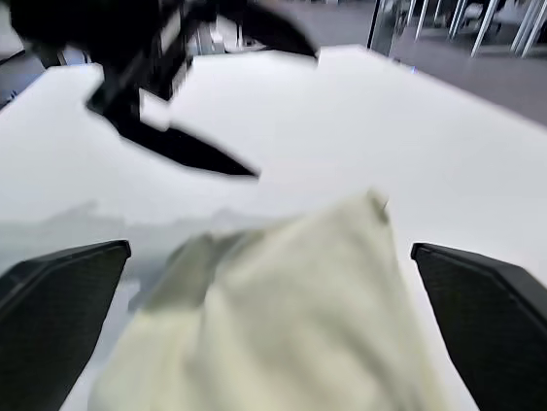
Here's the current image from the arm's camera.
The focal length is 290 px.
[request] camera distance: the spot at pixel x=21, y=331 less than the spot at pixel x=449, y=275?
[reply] Yep
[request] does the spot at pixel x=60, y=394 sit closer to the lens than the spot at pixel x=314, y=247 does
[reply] Yep
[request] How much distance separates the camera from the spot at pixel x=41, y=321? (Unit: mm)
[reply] 60 mm
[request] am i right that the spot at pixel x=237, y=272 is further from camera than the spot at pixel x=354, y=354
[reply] Yep
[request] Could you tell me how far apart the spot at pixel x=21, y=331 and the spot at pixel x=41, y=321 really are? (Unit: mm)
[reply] 5 mm
